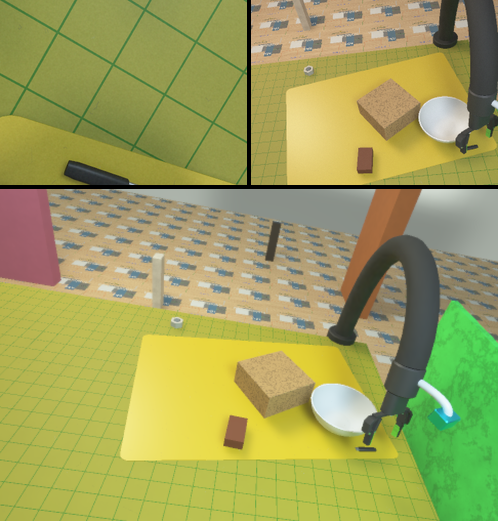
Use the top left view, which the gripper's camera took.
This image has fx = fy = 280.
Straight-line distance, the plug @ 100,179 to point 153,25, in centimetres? 9.8 cm
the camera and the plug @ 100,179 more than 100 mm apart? Yes
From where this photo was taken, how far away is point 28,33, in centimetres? 15.7 cm
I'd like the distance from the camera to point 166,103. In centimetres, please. 17.8 cm
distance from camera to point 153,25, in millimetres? 169 mm
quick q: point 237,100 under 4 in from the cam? No
